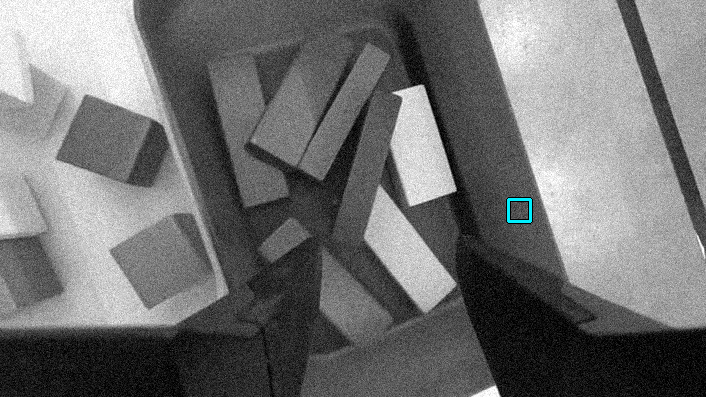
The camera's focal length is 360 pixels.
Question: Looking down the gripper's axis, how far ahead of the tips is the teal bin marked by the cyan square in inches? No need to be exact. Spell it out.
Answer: Two inches.

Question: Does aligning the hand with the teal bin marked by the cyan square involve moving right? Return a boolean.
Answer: True

